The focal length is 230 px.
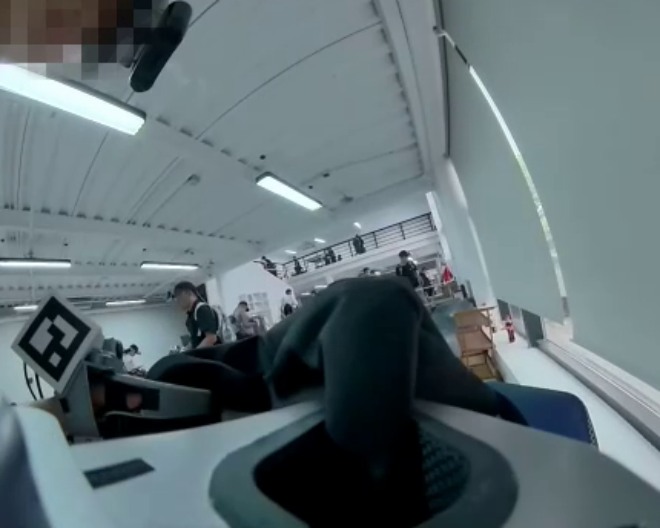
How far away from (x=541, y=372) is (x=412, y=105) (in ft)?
7.808

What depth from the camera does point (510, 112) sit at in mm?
735

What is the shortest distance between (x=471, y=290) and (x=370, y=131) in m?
2.166

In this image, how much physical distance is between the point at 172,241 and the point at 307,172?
2.659 meters

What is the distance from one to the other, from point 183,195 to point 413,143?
2956 mm

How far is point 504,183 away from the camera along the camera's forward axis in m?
1.078

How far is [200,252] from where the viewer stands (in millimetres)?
4538

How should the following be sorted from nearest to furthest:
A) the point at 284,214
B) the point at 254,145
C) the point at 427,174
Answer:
the point at 254,145 → the point at 427,174 → the point at 284,214

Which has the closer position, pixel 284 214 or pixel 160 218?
pixel 160 218

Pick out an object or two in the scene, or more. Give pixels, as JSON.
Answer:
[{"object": "fabric", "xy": [366, 341]}, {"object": "blue chair", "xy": [550, 410]}]

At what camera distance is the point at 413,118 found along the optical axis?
81.30 inches

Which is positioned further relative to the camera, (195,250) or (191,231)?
(195,250)

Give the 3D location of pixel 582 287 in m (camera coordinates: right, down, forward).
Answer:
(0.899, 0.072, 0.535)

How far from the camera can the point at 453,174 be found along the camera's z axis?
251.5 cm

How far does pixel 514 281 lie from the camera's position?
1.307 meters

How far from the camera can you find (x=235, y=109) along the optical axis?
69.07 inches

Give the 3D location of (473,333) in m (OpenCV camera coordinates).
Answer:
(1.446, 0.710, 2.000)

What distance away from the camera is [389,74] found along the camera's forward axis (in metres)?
1.649
